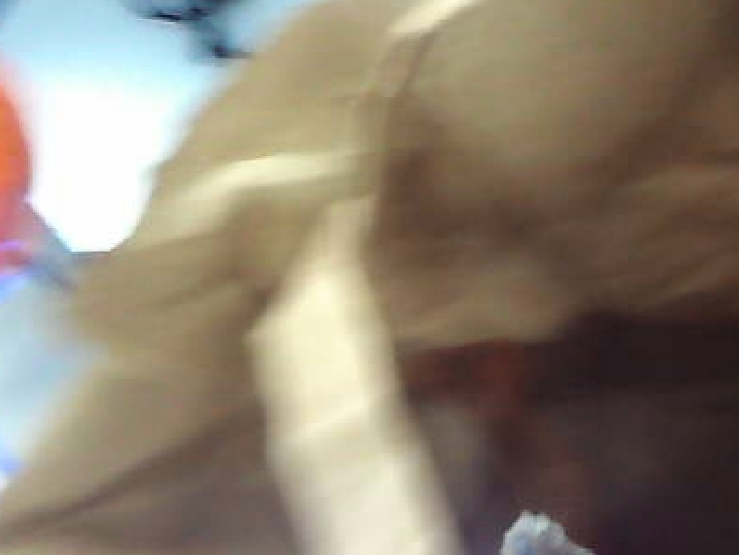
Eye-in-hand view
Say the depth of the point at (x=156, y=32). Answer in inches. That's 20.3 inches.
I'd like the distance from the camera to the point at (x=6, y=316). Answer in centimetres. About 52.3 centimetres from the camera.
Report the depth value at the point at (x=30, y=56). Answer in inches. Close to 21.6 inches.
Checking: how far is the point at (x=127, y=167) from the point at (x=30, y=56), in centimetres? Roughly 11.9 centimetres in a straight line.
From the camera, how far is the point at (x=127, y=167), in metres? Approximately 0.509 metres.
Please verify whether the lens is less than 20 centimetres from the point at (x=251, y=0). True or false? False.
